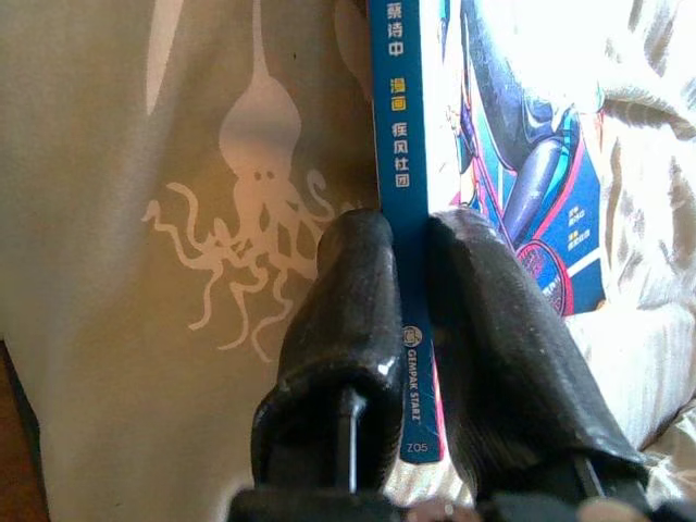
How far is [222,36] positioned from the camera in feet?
0.325

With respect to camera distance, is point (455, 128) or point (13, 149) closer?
point (13, 149)

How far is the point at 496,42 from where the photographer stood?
128 millimetres

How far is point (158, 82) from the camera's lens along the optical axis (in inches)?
3.84

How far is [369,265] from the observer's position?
0.221 ft

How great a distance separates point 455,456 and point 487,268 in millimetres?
33

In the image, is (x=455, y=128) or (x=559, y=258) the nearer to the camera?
(x=455, y=128)

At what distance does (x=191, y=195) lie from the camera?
0.107 meters

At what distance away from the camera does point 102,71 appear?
93 mm

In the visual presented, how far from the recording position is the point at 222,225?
110mm

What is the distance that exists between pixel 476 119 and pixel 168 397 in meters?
0.116

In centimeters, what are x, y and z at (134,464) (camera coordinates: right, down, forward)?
(-5.6, 5.5, 11.5)

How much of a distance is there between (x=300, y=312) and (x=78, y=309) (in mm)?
69

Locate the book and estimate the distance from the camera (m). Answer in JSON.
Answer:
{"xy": [511, 143], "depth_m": 0.148}

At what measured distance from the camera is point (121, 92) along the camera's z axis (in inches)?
3.77

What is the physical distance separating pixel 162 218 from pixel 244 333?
36 millimetres

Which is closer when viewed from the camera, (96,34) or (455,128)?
(96,34)

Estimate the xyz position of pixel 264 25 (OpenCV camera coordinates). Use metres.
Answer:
(-0.019, -0.054, 0.100)
